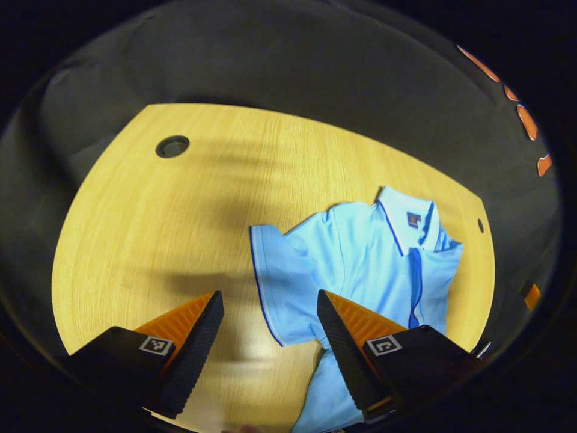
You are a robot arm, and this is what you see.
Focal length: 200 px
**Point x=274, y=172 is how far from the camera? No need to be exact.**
283 mm.

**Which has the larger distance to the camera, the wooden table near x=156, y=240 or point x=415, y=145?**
Point x=415, y=145.

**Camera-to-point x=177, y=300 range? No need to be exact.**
176 mm.

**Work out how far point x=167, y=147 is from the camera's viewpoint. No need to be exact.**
260 mm.

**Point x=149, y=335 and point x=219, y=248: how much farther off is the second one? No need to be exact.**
152 mm.

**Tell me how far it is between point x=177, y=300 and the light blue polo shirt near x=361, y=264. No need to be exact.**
245 mm.

